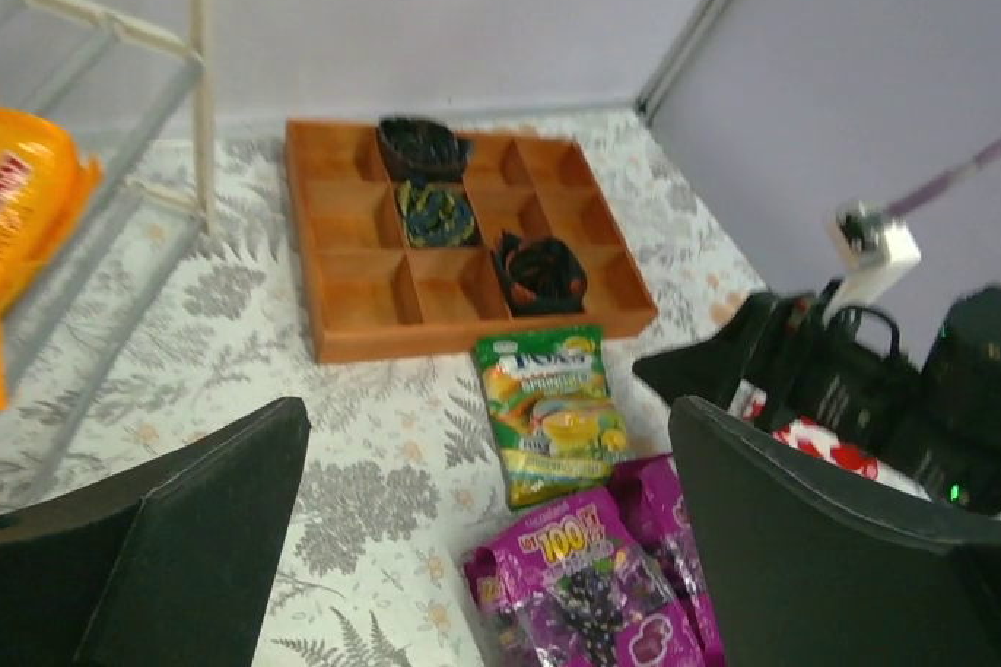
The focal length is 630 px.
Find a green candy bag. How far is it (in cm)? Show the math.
Location: (555, 419)
Edge pixels: (492, 425), (610, 399)
Span in pixels = sqrt((610 - 492)**2 + (425 - 399)**2) = 121 px
True span ~ 11.7 cm
Distance from the camera = focal length * true span / span in pixels = 630 * 11.7 / 121 = 60.9 cm
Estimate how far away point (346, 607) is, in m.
0.449
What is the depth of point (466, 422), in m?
0.564
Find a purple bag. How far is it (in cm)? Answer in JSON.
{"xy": [598, 612], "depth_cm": 45.9}
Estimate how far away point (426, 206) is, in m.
0.618
